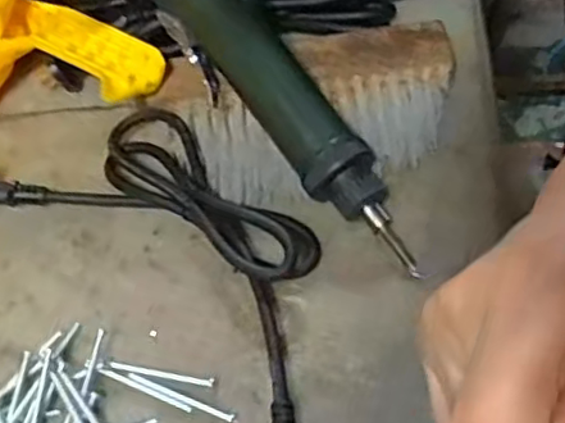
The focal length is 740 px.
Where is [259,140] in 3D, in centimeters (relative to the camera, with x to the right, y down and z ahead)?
(-1.4, -4.3, 44.5)

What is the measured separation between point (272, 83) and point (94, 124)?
14.2 centimetres

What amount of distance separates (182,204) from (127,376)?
10.1 cm

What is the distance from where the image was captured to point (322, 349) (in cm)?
37.9

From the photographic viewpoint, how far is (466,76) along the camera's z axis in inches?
18.75

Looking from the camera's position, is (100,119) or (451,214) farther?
(100,119)

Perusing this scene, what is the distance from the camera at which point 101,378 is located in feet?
1.249

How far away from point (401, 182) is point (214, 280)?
0.397 feet

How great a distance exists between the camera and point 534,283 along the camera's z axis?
16.4cm

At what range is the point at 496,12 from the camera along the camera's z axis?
5.365 ft

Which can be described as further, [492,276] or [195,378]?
[195,378]

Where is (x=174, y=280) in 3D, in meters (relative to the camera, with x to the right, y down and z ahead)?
(-0.060, 0.038, 0.417)

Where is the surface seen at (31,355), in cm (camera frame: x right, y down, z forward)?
(-12.9, 7.4, 38.8)

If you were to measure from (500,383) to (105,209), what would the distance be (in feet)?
1.093

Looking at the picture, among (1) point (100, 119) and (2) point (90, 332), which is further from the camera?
(1) point (100, 119)

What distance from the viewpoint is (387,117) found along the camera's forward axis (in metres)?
0.447

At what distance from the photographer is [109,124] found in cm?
49.3

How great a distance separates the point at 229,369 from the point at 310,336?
45mm

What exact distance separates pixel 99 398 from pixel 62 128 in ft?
0.659

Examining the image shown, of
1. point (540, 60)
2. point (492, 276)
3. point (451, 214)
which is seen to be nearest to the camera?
point (492, 276)

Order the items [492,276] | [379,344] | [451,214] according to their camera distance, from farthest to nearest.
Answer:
[451,214], [379,344], [492,276]

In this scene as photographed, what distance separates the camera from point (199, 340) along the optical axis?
1.280 ft

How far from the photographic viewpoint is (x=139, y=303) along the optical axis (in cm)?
40.9
